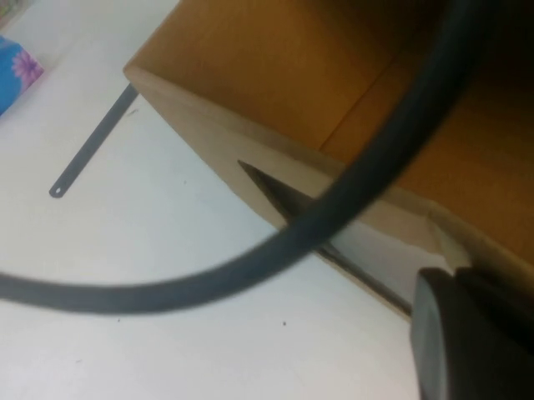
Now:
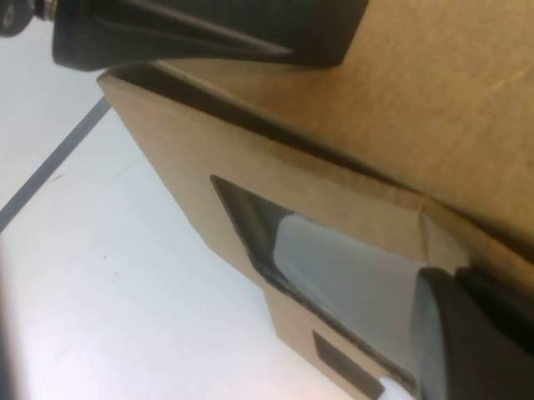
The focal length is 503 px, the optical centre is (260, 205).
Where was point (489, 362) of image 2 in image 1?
on the gripper
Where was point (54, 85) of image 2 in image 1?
[125, 29]
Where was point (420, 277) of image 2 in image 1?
on the gripper
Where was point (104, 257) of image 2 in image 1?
[188, 184]
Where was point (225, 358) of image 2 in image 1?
[312, 268]
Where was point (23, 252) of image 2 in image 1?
[113, 183]
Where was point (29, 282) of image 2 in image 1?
[121, 209]
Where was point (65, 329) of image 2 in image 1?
[159, 248]
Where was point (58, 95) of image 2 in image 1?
[130, 38]
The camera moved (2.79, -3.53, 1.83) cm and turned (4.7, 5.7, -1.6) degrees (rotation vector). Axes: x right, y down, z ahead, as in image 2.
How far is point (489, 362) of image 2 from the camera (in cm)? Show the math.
Match in image 1: it moves with the camera, so can't triangulate
Depth ≈ 7.4 cm
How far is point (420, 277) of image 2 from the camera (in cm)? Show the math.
Match in image 1: it moves with the camera, so can't triangulate
Depth ≈ 11.6 cm
